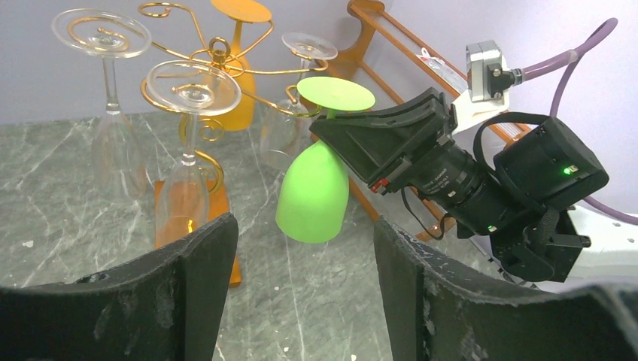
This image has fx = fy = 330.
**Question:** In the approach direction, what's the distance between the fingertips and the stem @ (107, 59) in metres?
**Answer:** 0.175 metres

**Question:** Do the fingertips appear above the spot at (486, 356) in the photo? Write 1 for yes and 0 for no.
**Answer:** 1

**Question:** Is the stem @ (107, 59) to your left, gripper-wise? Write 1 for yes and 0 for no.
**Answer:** 1

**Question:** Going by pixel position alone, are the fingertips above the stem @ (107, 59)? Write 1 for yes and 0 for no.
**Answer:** 0

